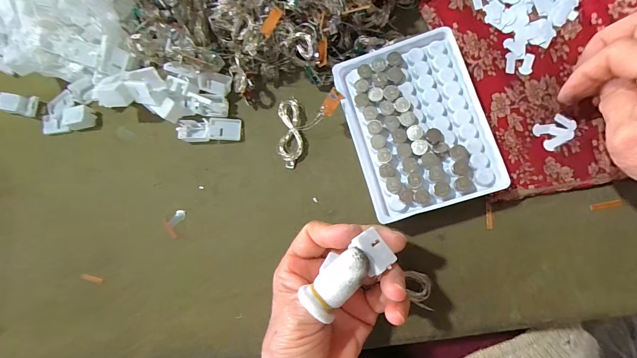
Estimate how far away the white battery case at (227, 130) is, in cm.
29.0
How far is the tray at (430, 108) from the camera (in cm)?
24.1
